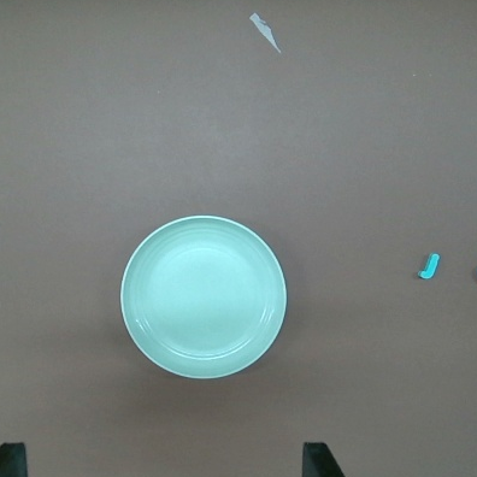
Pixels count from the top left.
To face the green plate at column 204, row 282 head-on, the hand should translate 2.1 centimetres right and 1.8 centimetres up.
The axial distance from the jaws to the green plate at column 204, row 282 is 41.6 centimetres.
